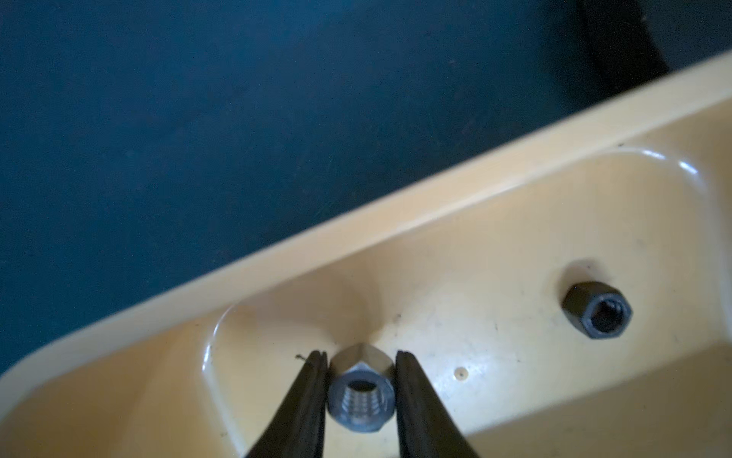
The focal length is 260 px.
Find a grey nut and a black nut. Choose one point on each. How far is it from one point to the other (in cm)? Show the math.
Grey nut: at (361, 400), depth ≈ 8.5 cm
Black nut: at (597, 309), depth ≈ 9.8 cm
Difference across the image ≈ 9.4 cm
Depth difference = 9.8 - 8.5 = 1.3 cm
Distance = √(difference across the image² + depth difference²) = √(9.4² + 1.3²) = 9.5 cm
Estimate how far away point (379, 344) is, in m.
0.110
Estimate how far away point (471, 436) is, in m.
0.113
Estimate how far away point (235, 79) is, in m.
0.101
